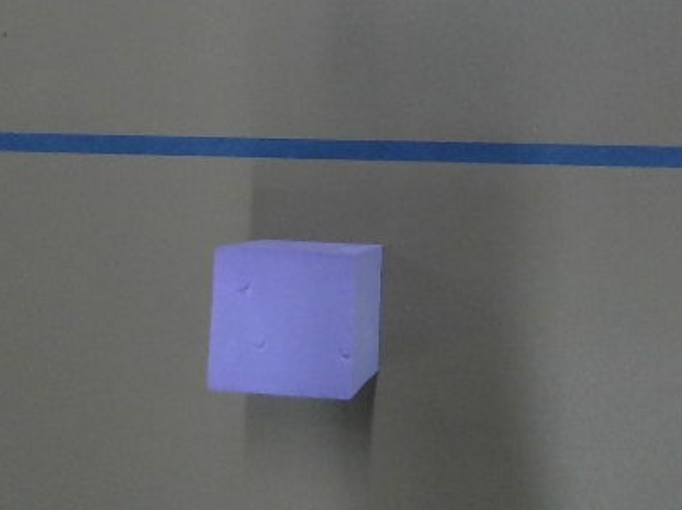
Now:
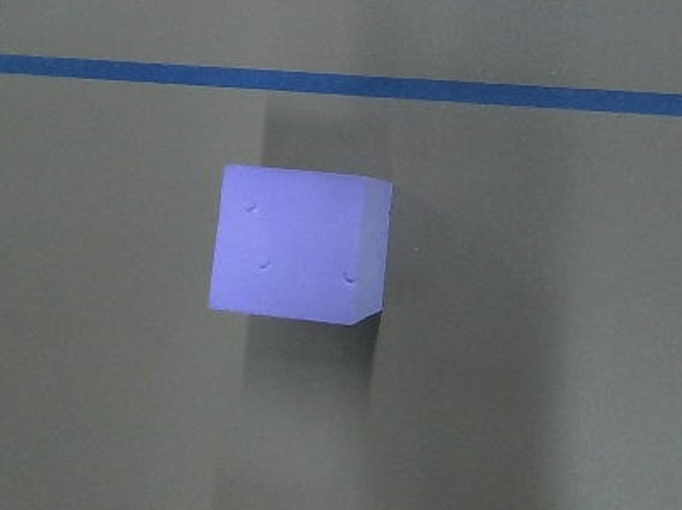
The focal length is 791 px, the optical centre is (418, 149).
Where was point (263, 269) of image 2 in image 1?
[259, 349]
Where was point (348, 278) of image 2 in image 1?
[344, 353]
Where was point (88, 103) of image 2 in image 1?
[73, 178]
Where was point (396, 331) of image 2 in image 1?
[393, 391]
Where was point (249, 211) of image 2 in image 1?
[242, 292]
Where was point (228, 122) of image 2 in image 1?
[215, 191]
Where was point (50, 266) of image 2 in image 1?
[45, 342]
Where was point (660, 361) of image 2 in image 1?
[652, 408]
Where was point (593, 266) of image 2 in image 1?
[583, 318]
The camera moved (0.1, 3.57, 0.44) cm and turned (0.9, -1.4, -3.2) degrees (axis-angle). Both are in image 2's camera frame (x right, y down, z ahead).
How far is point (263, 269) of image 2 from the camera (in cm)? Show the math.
Match in image 1: (259, 349)
Lens distortion: small
Corrected for the turn = (259, 349) rotated by (-0.9, 1.4, 3.2) degrees = (267, 353)
Shift in y = 353 − 269 = 84 px
Pixels from centre = 353 − 149 = 204 px
Depth = (focal length × move down − pixels from centre × move ahead) / shift = (791 × 3.57 − 204 × 0.44) / 84 = (2823.87 − 89.76) / 84 = 2734.11 / 84 = 32.5 cm
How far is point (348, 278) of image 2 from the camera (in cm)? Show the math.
Match in image 1: (344, 353)
Lens distortion: small
Corrected for the turn = (344, 353) rotated by (-0.9, 1.4, 3.2) degrees = (352, 362)
Shift in y = 362 − 278 = 84 px
Pixels from centre = 362 − 149 = 213 px
Depth = (focal length × move down − pixels from centre × move ahead) / shift = (791 × 3.57 − 213 × 0.44) / 84 = (2823.87 − 93.72) / 84 = 2730.15 / 84 = 32.5 cm
